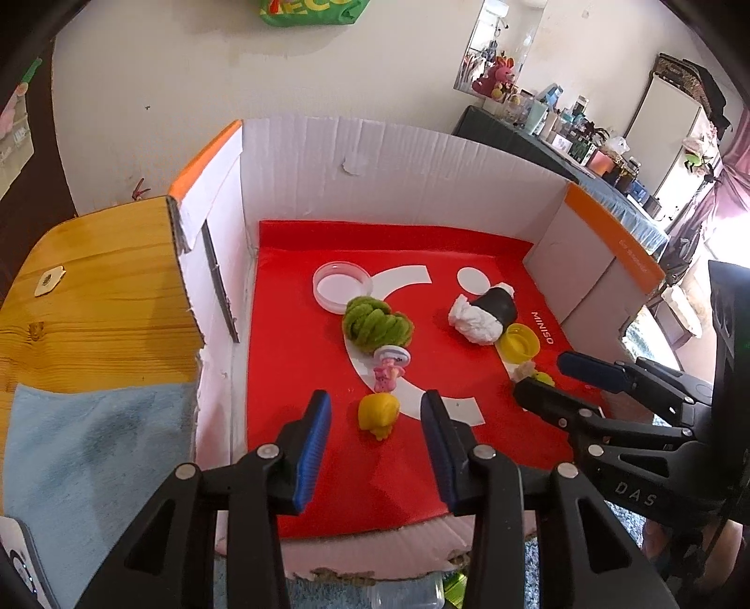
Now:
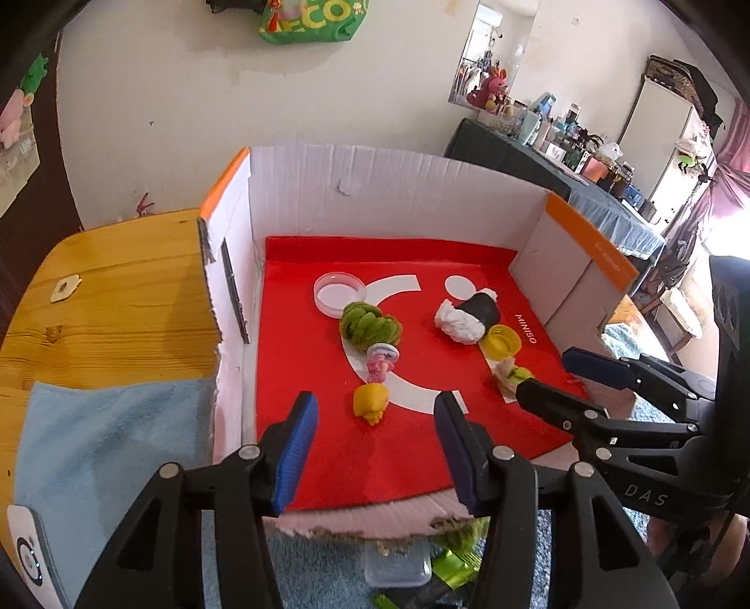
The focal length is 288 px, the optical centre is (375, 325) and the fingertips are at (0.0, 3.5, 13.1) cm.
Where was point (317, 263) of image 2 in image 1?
[317, 251]
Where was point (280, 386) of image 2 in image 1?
[275, 393]
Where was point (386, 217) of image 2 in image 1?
[396, 201]
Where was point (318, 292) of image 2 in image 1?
[318, 284]
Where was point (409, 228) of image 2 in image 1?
[420, 214]
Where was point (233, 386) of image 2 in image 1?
[218, 395]
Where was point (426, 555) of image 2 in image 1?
[437, 580]
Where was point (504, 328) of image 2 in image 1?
[521, 327]
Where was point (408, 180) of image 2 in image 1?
[421, 159]
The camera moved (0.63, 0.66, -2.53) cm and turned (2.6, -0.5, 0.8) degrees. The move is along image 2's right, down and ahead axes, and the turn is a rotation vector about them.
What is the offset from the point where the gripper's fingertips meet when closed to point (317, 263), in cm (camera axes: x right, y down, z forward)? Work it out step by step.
Same point in image 1: (317, 251)
Lens distortion: small
Without the rotation = (317, 251) rotated by (-2.6, 0.5, -0.8) degrees = (319, 266)
Disparity in y = 266 - 263 = 3 px, too small to triangulate
Depth by eye ≈ 24.8 cm
Right of the camera ≈ -5.2 cm
Down from the camera ≈ -5.4 cm
From the fingertips = (right, down, depth) - fingertips = (-5.2, -5.4, 24.8) - (0.0, 3.5, 13.1) = (-5.2, -8.9, 11.7) cm
Would closing now pinch that exact spot? no
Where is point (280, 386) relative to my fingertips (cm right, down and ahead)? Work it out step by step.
Same point in image 1: (275, 393)
Lens distortion: small
Without the rotation = (275, 393) rotated by (-2.6, 0.5, -0.8) degrees = (278, 408)
Disparity in y = 408 - 386 = 22 px
Pixels from centre = 408 - 325 = 83 px
Depth = (focal length × move down - pixels from centre × move ahead) / disparity = (288 × 0.66 - 83 × (-2.53)) / 22 = (190.08 - (-209.99)) / 22 = 400.07 / 22 = 18.2 cm
Right of the camera ≈ -6.4 cm
Down from the camera ≈ 4.1 cm
From the fingertips = (right, down, depth) - fingertips = (-6.4, 4.1, 18.2) - (0.0, 3.5, 13.1) = (-6.4, 0.6, 5.1) cm
Would closing now pinch that exact spot? no
